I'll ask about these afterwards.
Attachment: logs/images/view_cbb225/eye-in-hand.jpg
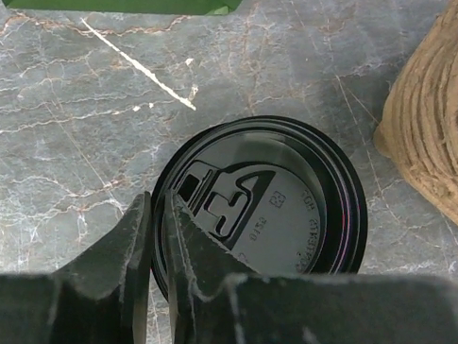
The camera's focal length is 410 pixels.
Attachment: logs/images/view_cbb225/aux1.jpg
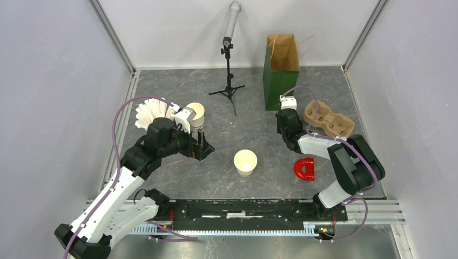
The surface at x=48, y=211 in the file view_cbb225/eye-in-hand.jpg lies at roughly 17.3cm from the camera.
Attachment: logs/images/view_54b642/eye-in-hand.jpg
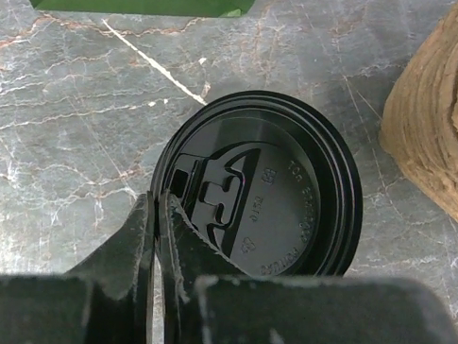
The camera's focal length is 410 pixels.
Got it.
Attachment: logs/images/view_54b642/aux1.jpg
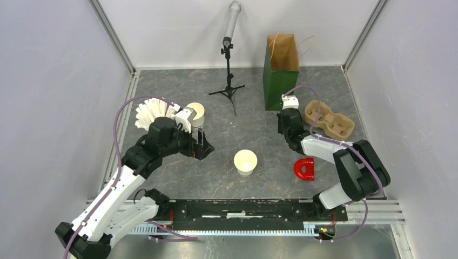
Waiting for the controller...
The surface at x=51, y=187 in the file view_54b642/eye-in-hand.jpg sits 18.7cm from the camera.
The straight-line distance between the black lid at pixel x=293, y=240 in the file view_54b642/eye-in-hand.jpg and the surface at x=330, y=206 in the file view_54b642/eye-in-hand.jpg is 2.2cm.
